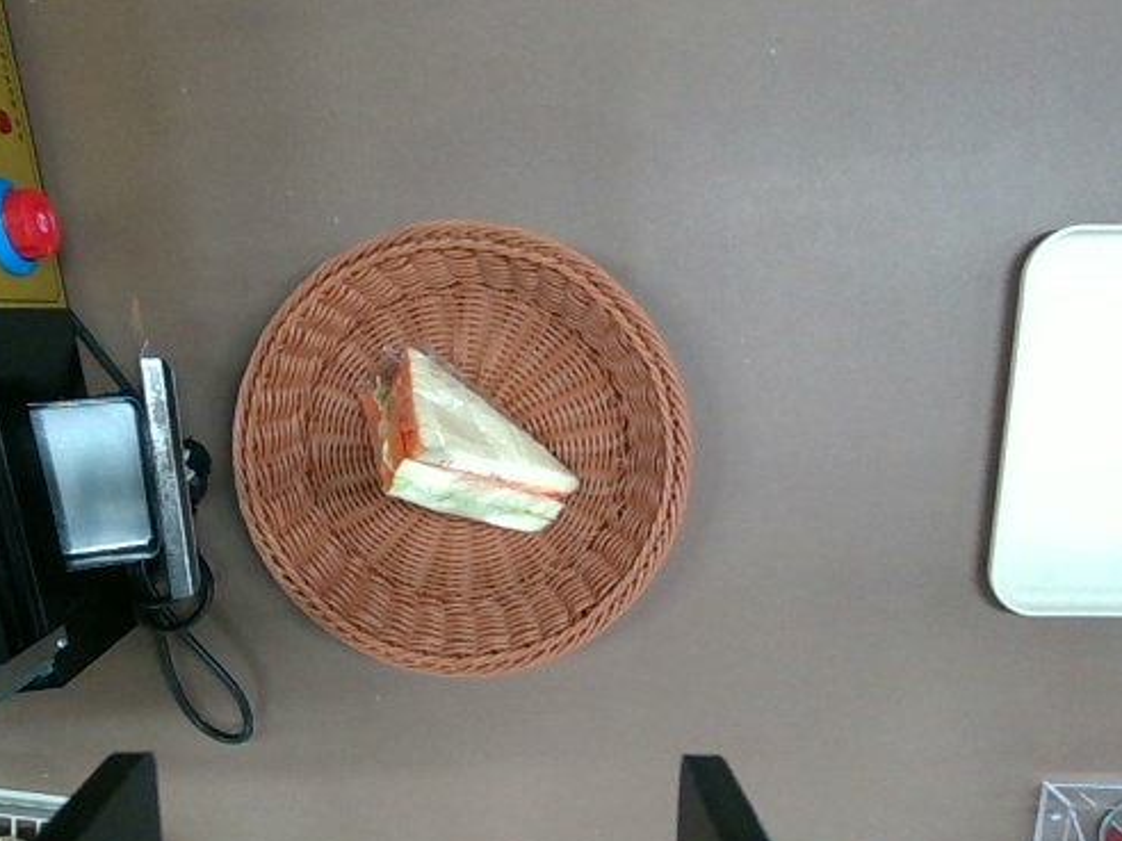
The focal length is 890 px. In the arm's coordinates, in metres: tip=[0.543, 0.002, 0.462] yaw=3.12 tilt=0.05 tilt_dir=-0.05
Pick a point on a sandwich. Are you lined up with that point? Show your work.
Sandwich: at (461, 447)
Spot straight below the gripper: (497, 470)
Gap right in the picture ≈ -0.020 m
Gap up in the picture ≈ 0.016 m
Picture right, in the arm's axes = (cos(yaw), sin(yaw)) = (cos(3.12), sin(3.12)) = (-1.000, 0.022)
Picture up, in the arm's axes = (-sin(yaw), cos(yaw)) = (-0.022, -1.000)
Move = gap right · picture right + gap up · picture up = -0.020 · (-1.000, 0.022) + 0.016 · (-0.022, -1.000) = (0.020, -0.016) m
New position = tip + move = (0.543, 0.002) + (0.020, -0.016) = (0.563, -0.014) m
Length of the move = √(0.020² + (-0.016)²) = 0.026 m
Lined up (within 0.02 m)? 0.026 ≥ 0.02, so no
